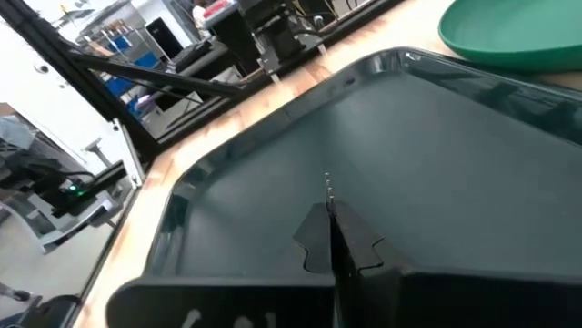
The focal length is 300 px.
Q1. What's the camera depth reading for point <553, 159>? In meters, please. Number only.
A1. 0.178

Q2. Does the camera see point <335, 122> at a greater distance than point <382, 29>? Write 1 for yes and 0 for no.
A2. 0

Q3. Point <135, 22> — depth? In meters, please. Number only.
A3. 3.574

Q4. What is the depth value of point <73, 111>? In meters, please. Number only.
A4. 2.890

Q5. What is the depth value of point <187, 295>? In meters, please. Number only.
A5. 0.035

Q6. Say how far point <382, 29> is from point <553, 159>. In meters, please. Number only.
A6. 0.401

